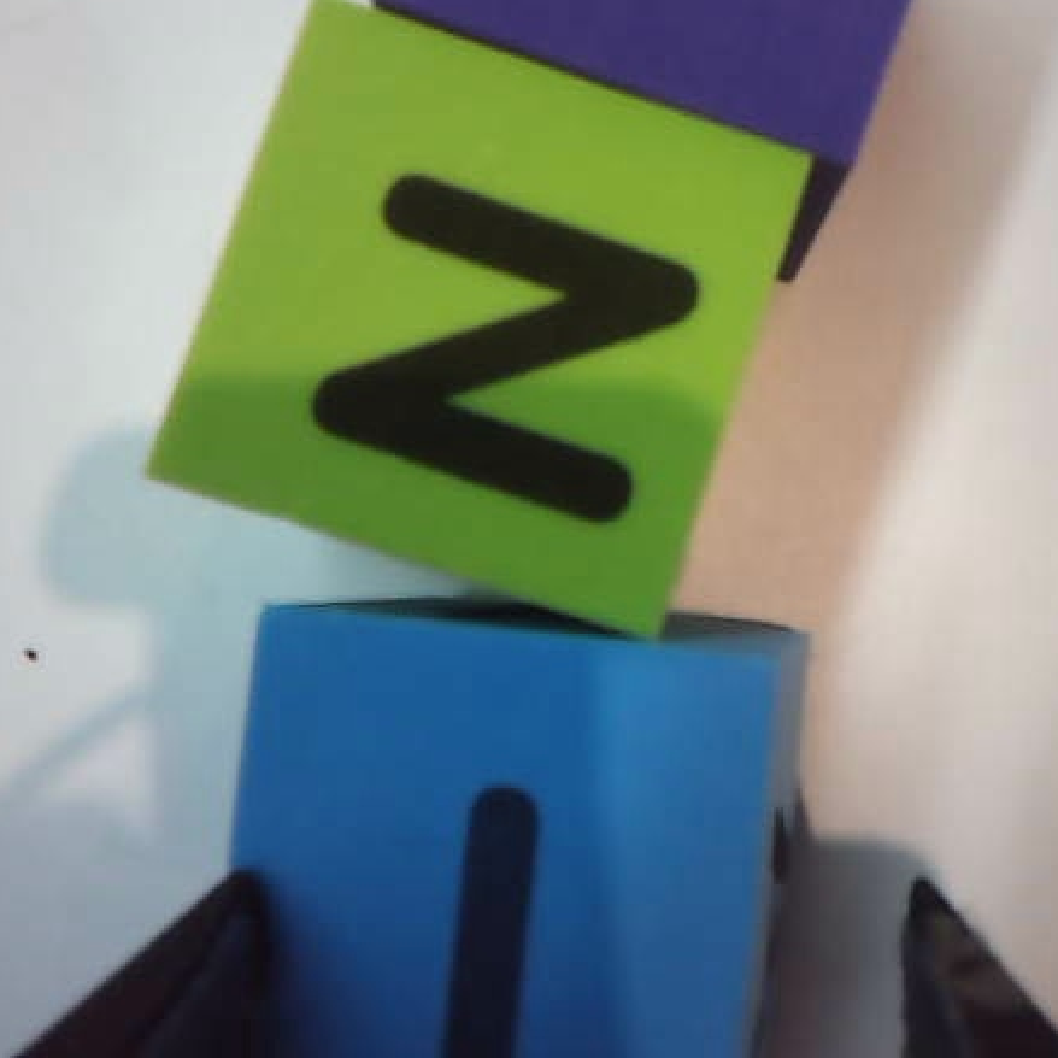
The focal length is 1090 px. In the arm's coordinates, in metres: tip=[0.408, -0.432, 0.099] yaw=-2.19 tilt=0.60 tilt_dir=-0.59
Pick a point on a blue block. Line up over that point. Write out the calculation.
Blue block: at (512, 830)
Spot straight below the gripper: (582, 910)
Offset right in the picture ≈ -0.006 m
Offset up in the picture ≈ 0.007 m
Picture right, in the arm's axes = (cos(yaw), sin(yaw)) = (cos(-2.19), sin(-2.19)) = (-0.580, -0.814)
Picture up, in the arm's axes = (-sin(yaw), cos(yaw)) = (0.814, -0.580)
Move = offset right · picture right + offset up · picture up = -0.006 · (-0.580, -0.814) + 0.007 · (0.814, -0.580) = (0.009, 0.001) m
Target = tip + move = (0.408, -0.432) + (0.009, 0.001) = (0.417, -0.431) m
Distance to move = √(0.009² + 0.001²) = 0.009 m
Lined up already (within 0.02 m)? 0.009 < 0.02, so yes
